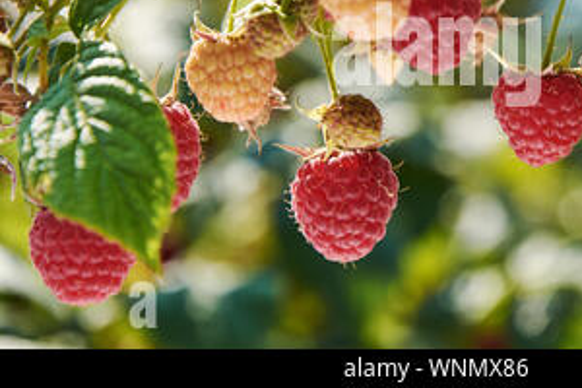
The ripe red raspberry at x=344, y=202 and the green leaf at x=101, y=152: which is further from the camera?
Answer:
ripe red raspberry
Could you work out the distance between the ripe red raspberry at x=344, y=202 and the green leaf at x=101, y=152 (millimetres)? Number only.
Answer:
62
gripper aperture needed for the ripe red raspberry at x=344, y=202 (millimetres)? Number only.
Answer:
19
